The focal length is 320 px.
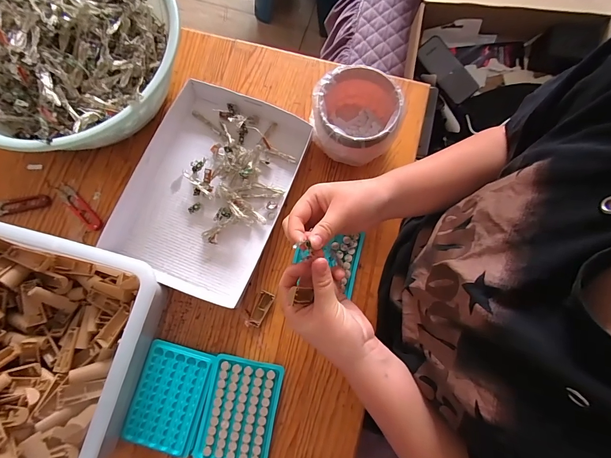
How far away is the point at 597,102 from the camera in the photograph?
0.773ft

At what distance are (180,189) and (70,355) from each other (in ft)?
0.836

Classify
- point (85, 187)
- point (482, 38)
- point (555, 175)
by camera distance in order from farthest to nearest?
point (482, 38)
point (85, 187)
point (555, 175)

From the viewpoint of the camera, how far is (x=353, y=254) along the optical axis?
474mm

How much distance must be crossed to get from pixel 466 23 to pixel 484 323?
0.610 metres

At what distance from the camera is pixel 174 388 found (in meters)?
0.428

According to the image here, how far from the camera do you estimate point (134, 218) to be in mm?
478

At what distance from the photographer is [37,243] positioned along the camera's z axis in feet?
1.215

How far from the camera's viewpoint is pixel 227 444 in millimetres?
414

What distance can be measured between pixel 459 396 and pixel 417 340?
90 mm

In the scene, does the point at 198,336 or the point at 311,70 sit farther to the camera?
the point at 311,70

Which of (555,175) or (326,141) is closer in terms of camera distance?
(555,175)

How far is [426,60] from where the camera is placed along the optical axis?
0.602m

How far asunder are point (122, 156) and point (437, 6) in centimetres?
60.5

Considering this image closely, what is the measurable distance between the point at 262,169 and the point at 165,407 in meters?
0.359

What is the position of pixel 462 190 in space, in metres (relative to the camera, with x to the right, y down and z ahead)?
(0.186, -0.046, 0.376)

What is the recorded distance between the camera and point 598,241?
20.8 centimetres

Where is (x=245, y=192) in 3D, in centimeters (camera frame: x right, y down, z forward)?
(-9.2, -5.6, 48.9)

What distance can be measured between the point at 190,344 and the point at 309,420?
0.195m

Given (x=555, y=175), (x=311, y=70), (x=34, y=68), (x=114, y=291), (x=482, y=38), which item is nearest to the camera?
(x=555, y=175)

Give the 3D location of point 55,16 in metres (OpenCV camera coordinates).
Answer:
(-0.338, -0.288, 0.431)

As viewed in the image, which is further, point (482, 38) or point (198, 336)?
point (482, 38)

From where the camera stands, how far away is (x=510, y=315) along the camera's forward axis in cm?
22.9
